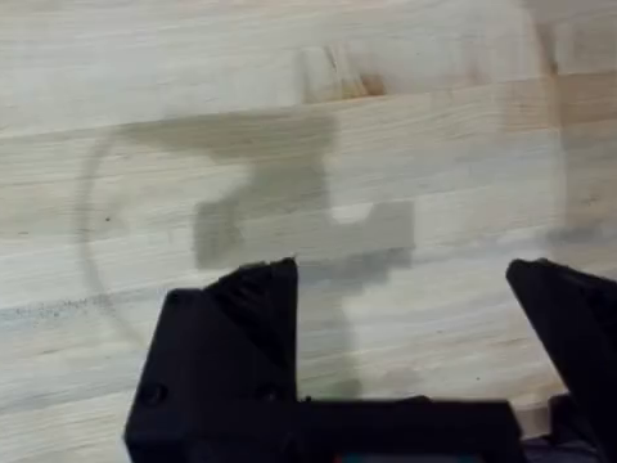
Q1. Estimate depth: pixel (327, 109). Report lengths in millimeters. Roughly is fine. Answer in a sentence.
A1. Judging by eye, pixel (327, 109) is 407 mm from the camera.

Q2. Compute the norm of the vector from pixel (399, 46) to pixel (373, 98). Report lengths in millimeters. Roughly is fine. Answer in a sentence.
A2. The distance separating pixel (399, 46) and pixel (373, 98) is roughly 49 mm.

Q3. Give me the depth of pixel (202, 32). Report lengths in millimeters. Roughly is fine. Answer in a sentence.
A3. The camera's distance to pixel (202, 32) comes out to 382 mm.

Q4. I need to know if pixel (399, 46) is closer than 550 mm to the camera. Reply YES or NO.
A4. YES

Q5. Work out how far pixel (316, 185) is from the camera's viewpoint. Report lengths in millimeters. Roughly is fine. Answer in a sentence.
A5. The photo places pixel (316, 185) at a depth of 415 mm.

Q6. How far into the scene is pixel (373, 98), counting from the camera? Report lengths in millimeters. Roughly is fine. Answer in a sentence.
A6. The photo places pixel (373, 98) at a depth of 412 mm.

